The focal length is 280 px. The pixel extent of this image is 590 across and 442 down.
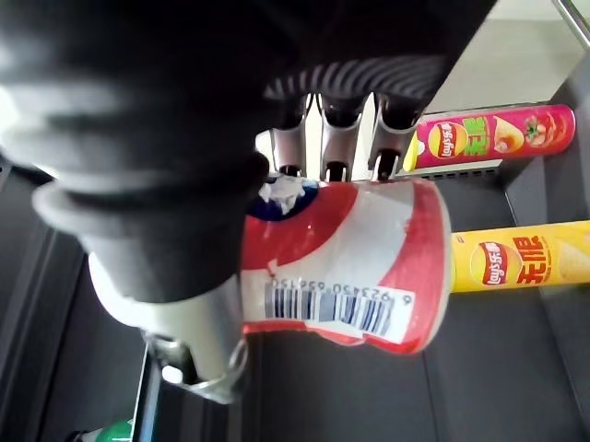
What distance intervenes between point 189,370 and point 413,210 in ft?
0.28

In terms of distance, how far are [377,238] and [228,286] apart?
0.170 feet

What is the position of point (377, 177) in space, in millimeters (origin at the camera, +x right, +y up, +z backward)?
(45, 27, -139)

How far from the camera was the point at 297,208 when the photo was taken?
100mm

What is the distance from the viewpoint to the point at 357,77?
0.07m

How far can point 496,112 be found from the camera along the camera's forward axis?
37.3 cm

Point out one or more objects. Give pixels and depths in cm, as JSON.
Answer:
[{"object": "gum tub", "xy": [351, 268], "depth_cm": 9.3}]

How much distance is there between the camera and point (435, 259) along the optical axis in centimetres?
9.0

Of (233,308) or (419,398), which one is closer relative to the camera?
(233,308)

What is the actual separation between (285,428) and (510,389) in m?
0.34

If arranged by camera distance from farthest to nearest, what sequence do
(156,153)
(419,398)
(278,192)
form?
1. (419,398)
2. (278,192)
3. (156,153)

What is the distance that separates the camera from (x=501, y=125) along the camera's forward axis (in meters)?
0.36

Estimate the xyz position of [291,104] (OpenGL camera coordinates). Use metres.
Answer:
(0.002, 0.052, -0.114)

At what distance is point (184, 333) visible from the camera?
0.234 feet

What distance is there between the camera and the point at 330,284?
0.308 feet

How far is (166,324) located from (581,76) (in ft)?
1.72

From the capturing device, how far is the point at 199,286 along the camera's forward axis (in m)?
0.07

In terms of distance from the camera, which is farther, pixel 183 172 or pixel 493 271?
pixel 493 271
